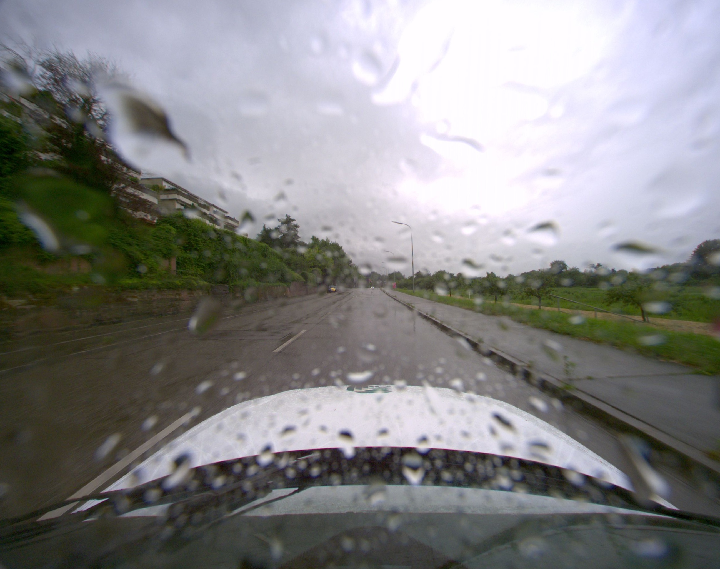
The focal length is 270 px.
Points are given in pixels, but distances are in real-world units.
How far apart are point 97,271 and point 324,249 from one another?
6493 centimetres

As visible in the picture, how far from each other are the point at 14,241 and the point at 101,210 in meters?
4.88

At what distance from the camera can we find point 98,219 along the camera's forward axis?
1112cm

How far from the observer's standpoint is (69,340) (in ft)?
23.5

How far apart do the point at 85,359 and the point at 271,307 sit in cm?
1201

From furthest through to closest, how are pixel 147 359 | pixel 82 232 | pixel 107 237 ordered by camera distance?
pixel 107 237, pixel 82 232, pixel 147 359

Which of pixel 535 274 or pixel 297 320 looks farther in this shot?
pixel 535 274

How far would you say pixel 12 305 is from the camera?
23.7 feet

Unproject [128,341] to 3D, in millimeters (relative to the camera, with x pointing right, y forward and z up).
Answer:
(-6348, 7236, -1562)

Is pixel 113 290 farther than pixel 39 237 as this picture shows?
Yes

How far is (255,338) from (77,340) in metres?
4.67

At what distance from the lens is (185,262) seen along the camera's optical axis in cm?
1725

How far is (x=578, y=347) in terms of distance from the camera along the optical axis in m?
5.42

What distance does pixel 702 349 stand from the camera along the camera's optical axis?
4163 mm

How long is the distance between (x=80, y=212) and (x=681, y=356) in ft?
59.5

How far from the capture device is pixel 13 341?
22.9 feet

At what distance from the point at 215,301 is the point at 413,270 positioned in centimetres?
2228

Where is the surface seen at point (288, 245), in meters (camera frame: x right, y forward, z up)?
(-20.02, 70.52, 9.75)

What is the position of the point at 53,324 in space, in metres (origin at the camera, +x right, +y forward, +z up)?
(-9.37, 8.09, -1.24)

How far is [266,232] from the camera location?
67.5m

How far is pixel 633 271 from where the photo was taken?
18.6 meters

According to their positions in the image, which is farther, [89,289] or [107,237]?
[107,237]

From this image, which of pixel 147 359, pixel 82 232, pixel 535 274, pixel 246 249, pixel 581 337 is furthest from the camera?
pixel 535 274
